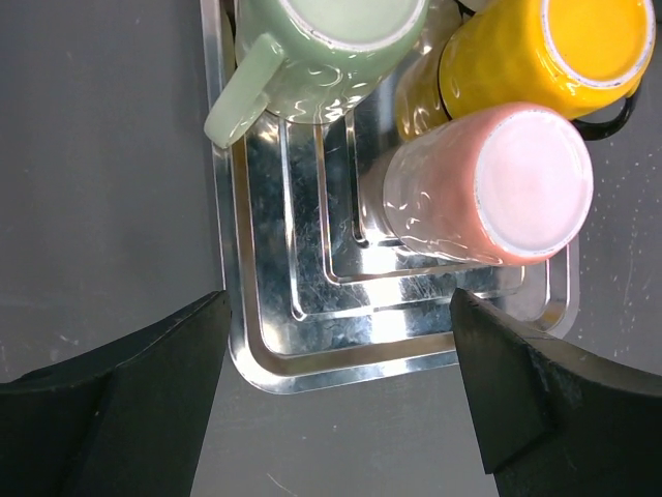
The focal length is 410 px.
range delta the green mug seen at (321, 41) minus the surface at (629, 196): -0.164 metres
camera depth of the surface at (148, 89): 0.229 metres
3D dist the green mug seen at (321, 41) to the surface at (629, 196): 0.299 metres
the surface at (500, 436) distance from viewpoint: 0.103 metres
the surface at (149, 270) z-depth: 0.235 metres
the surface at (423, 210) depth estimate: 0.220 metres
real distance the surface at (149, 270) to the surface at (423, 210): 0.161 metres
